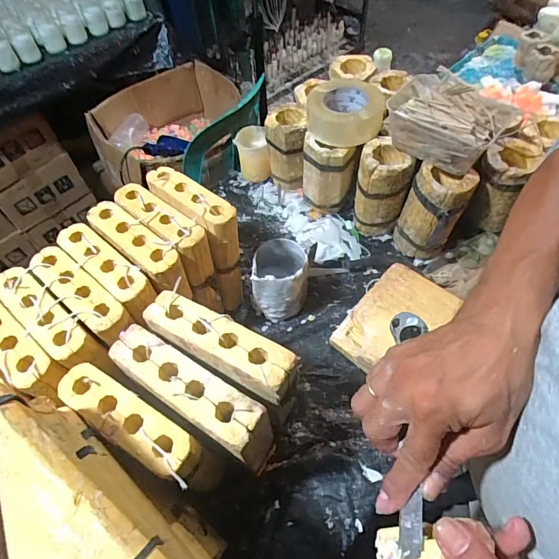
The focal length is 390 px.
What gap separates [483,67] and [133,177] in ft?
3.411

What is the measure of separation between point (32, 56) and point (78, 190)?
48.1cm

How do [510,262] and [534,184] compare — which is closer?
[510,262]

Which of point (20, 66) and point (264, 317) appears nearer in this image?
point (264, 317)

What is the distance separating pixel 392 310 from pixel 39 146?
4.482 ft

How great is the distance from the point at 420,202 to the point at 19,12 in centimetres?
139.6

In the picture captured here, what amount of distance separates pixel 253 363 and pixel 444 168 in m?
0.435

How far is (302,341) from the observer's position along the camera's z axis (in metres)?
0.642

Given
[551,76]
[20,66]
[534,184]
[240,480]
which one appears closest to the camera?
[534,184]

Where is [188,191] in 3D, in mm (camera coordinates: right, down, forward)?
(-129, -125, 562)

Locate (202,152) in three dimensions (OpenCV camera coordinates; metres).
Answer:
(-0.218, -0.361, 1.123)

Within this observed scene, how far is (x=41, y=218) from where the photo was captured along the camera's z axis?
1.528 meters

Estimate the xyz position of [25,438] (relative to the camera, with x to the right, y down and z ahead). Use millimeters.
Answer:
(-184, 115, 287)

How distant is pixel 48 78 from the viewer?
4.088 ft

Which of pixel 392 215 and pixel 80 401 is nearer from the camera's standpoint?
pixel 80 401

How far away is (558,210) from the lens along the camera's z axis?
0.323 metres

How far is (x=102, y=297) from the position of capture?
0.473 m

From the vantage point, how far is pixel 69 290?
18.86 inches

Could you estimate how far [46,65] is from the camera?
122.1 cm

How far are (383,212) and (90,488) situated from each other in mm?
595

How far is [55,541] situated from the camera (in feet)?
0.820

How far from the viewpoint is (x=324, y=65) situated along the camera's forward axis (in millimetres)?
2316

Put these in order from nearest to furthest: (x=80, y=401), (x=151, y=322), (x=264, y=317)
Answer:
(x=80, y=401), (x=151, y=322), (x=264, y=317)
